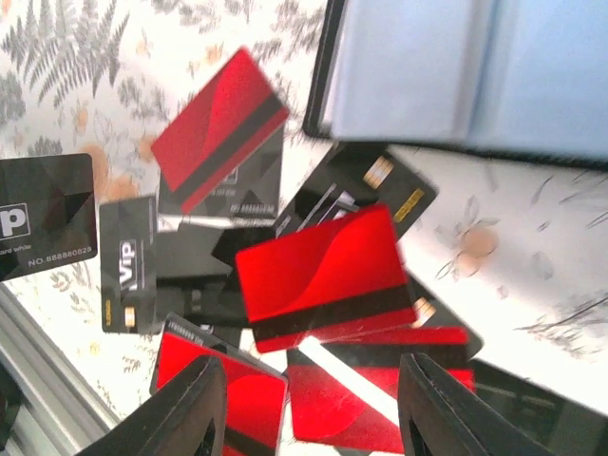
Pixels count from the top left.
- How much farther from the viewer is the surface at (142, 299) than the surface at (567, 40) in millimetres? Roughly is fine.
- roughly 110 mm
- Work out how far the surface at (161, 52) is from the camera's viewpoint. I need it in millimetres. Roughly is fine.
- roughly 255 mm
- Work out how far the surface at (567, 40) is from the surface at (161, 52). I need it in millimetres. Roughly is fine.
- roughly 219 mm
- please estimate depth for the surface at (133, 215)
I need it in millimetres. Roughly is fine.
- roughly 258 mm
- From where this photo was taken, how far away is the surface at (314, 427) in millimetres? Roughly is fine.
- roughly 192 mm
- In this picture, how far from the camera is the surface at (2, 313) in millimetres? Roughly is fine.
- roughly 325 mm
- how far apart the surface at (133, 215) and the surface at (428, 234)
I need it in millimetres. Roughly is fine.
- roughly 182 mm
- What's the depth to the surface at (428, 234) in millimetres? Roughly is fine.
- roughly 172 mm
